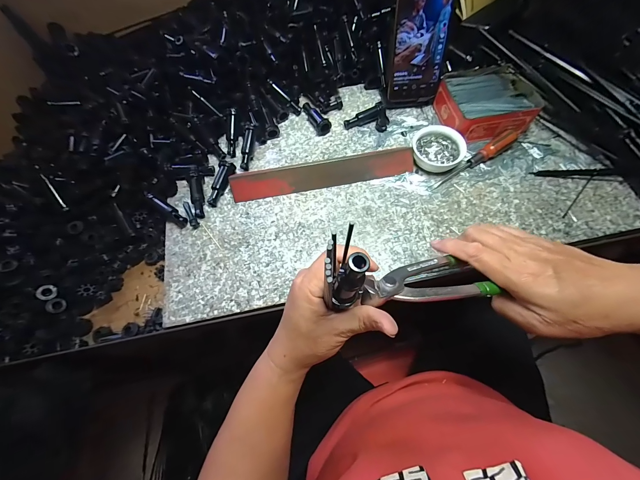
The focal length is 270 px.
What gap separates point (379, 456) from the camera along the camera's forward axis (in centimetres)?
25.5

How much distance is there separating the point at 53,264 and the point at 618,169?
2.570 ft

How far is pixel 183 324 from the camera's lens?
324mm

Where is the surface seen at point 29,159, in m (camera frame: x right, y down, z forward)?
(-0.416, -0.116, 0.392)

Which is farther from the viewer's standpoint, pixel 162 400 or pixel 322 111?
pixel 162 400

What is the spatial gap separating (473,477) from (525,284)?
15.1 centimetres

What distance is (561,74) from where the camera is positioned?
40.2 centimetres

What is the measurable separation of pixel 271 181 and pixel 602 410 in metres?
1.553

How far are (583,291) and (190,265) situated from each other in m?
0.394

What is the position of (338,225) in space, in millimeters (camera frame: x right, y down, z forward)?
(26, -20, 371)

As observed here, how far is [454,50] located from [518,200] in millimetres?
258

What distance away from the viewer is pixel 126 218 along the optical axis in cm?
38.3

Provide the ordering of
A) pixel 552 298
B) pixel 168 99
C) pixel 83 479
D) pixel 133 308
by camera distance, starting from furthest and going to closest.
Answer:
1. pixel 83 479
2. pixel 168 99
3. pixel 133 308
4. pixel 552 298

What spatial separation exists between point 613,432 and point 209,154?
1689mm

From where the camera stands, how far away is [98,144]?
38.8 centimetres

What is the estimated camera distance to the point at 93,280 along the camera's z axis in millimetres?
361

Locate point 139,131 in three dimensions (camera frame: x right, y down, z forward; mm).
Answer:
(-271, -164, 411)

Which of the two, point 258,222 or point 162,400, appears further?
point 162,400

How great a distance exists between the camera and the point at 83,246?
36.5cm

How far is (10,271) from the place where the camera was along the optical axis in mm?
329

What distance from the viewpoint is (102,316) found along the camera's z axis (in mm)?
356

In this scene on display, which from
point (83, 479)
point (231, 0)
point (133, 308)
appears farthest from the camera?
point (83, 479)
